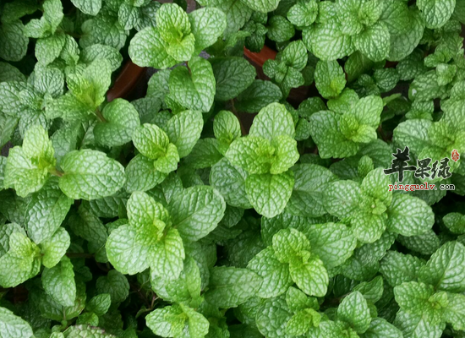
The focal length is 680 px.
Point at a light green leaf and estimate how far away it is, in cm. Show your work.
Position in the image: (90, 175)
Endpoints: (63, 173), (124, 177)
Span in the image = sqrt((124 - 63)**2 + (177 - 173)**2) = 61 px
Actual span ~ 3.8 cm
Depth = focal length * actual span / span in the image = 680 * 3.8 / 61 = 42.4 cm
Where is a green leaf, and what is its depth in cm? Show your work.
Position in the image: (46, 212)
Endpoints: (34, 241), (57, 182)
Span in the image = sqrt((57 - 34)**2 + (241 - 182)**2) = 63 px
Actual span ~ 4.1 cm
Depth = focal length * actual span / span in the image = 680 * 4.1 / 63 = 44.3 cm
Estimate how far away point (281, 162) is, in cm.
42.7
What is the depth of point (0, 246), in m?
0.460
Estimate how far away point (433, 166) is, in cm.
47.0
